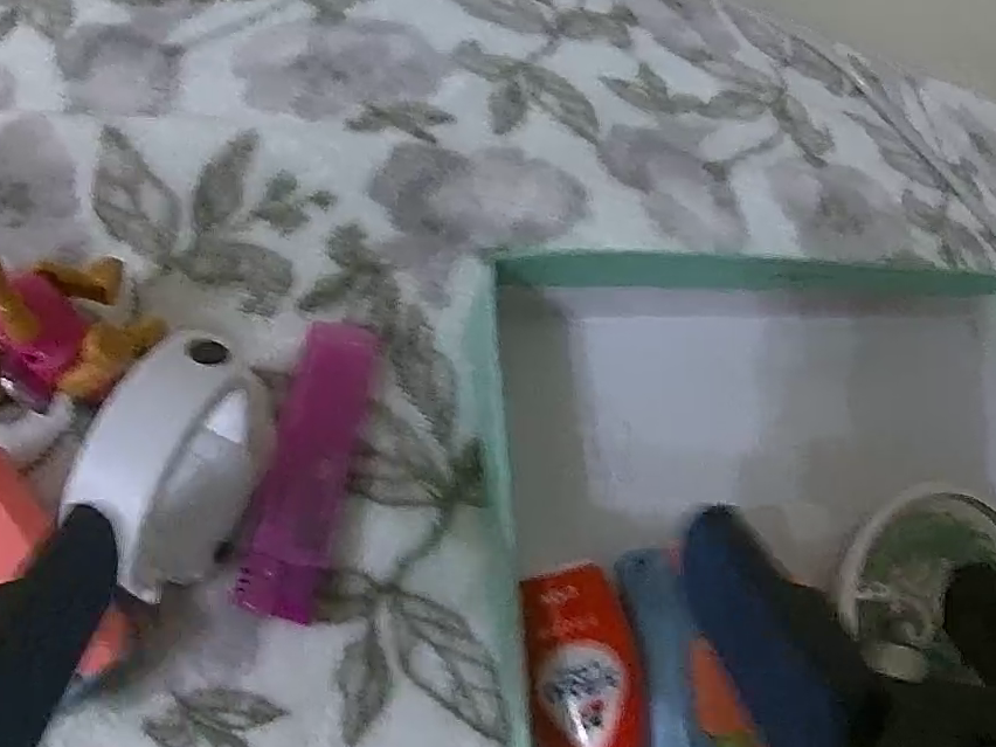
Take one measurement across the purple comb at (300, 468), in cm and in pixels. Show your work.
Real span ≈ 2.0 cm
Opposite edges: (271, 461), (348, 480)
Span in the image = √((348 - 271)² + (480 - 461)²) = 79 px
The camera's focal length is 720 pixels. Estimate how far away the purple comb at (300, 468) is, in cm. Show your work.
Depth = focal length × real span / span in the image = 720 × 2.0 / 79 = 18.2 cm
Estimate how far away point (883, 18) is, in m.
0.31
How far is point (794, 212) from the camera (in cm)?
24.8
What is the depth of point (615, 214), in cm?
23.5
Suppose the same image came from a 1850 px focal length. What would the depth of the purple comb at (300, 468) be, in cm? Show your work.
Depth = focal length × real span / span in the image = 1850 × 2.0 / 79 = 46.8 cm
